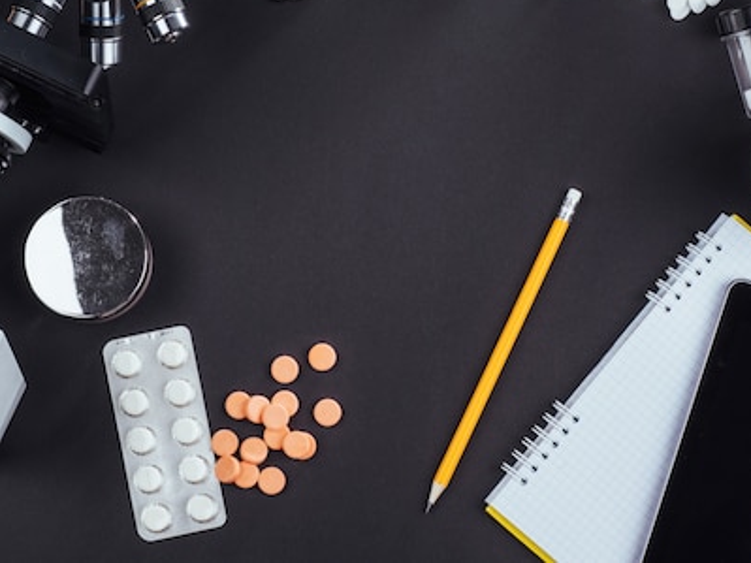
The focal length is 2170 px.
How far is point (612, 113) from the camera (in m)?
1.161
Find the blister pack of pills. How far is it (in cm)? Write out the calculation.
Position in the image: (164, 434)
Edge pixels: (145, 334), (183, 533)
Span in the image = sqrt((183 - 145)^2 + (533 - 334)^2) = 203 px
Real span: about 10.6 cm
Distance = focal length * real span / span in the image = 2170 * 10.6 / 203 = 113.3 cm
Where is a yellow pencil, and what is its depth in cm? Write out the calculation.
Position in the image: (501, 347)
Edge pixels: (426, 509), (576, 189)
Span in the image = sqrt((576 - 426)^2 + (509 - 189)^2) = 353 px
Real span: about 18.6 cm
Distance = focal length * real span / span in the image = 2170 * 18.6 / 353 = 114.3 cm
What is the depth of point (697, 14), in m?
1.167
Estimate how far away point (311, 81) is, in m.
1.161
